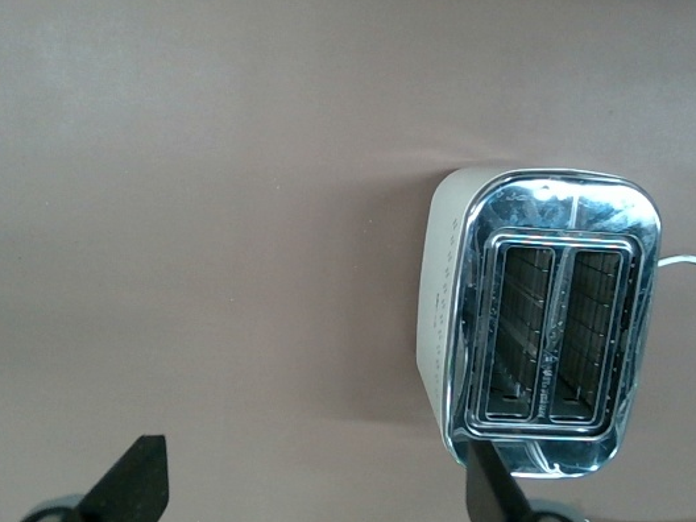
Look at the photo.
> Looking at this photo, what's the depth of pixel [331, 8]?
50.8 cm
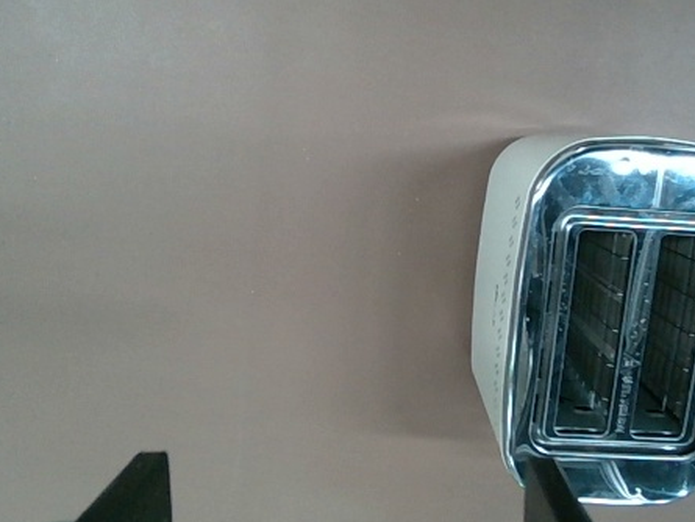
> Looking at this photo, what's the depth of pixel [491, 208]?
49.3 cm
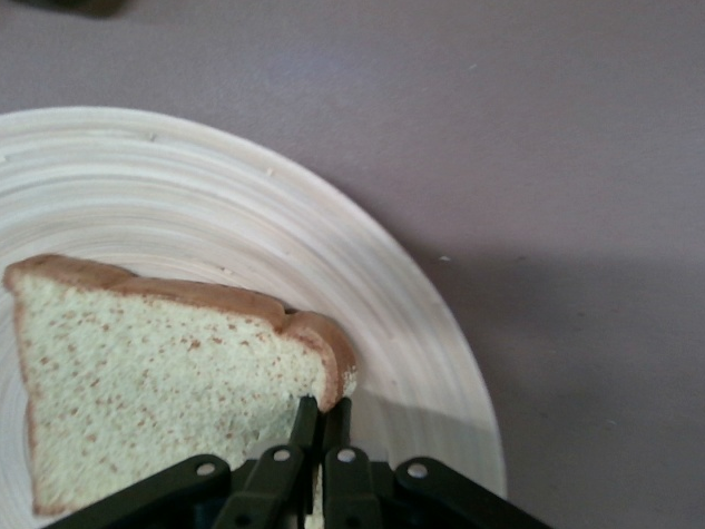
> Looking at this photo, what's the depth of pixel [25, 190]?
15.9 cm
